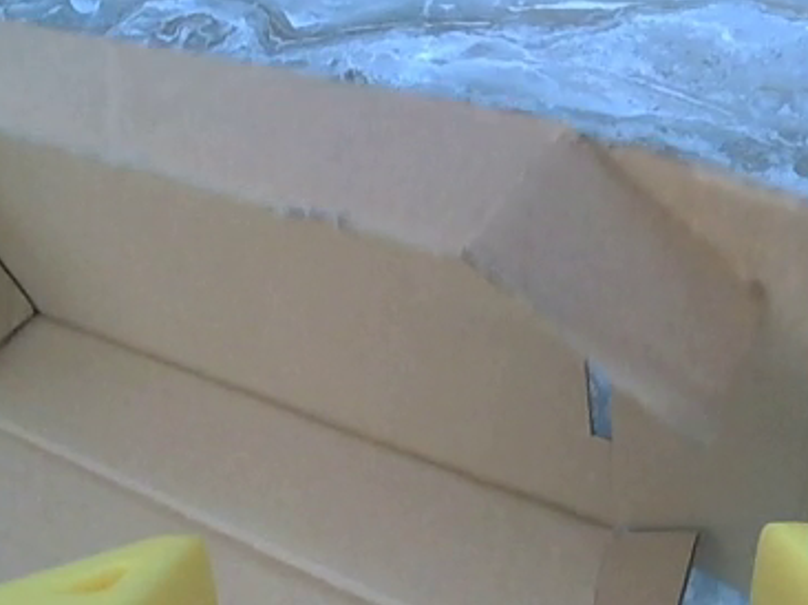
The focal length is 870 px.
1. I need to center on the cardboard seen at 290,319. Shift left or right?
Left, that's it.
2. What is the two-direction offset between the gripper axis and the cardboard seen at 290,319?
Go 6.0 cm left and 7.1 cm down.
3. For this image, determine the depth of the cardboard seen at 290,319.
28.3 cm from the camera.
